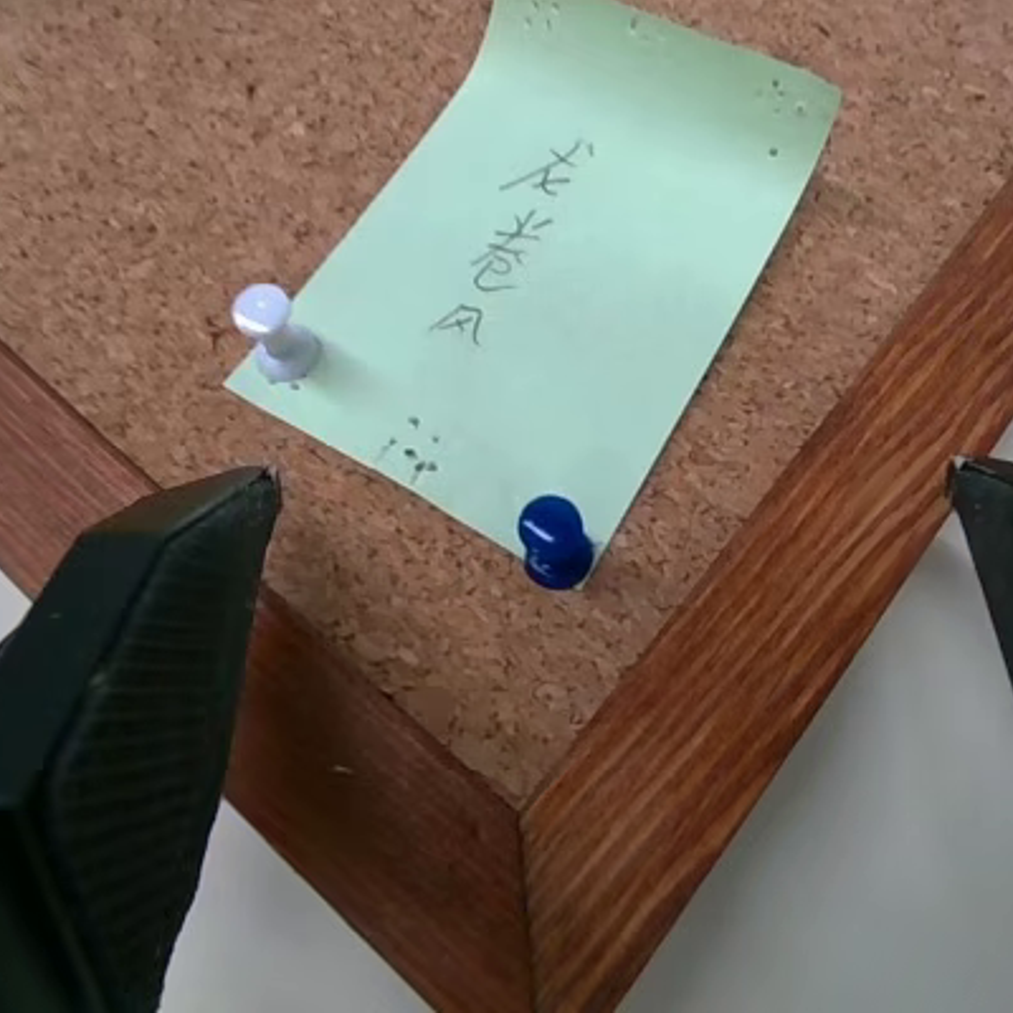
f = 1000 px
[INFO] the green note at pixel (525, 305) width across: 5 cm
